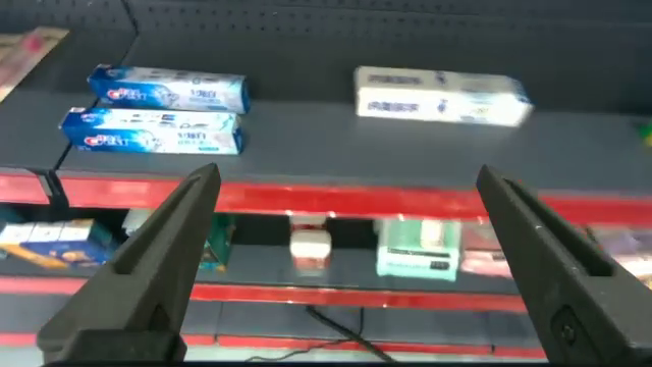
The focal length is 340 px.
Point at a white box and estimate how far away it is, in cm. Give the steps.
Location: (399, 93)
Opposite edges: (357, 90), (528, 102)
Apparent size = √((528 - 357)² + (102 - 90)²) = 171 px
Physical size ≈ 21.6 cm
Depth = focal length × physical size / apparent size = 340 × 21.6 / 171 = 42.9 cm
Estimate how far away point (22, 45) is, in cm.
51.1
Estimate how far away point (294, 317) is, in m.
1.041
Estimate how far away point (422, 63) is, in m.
0.524
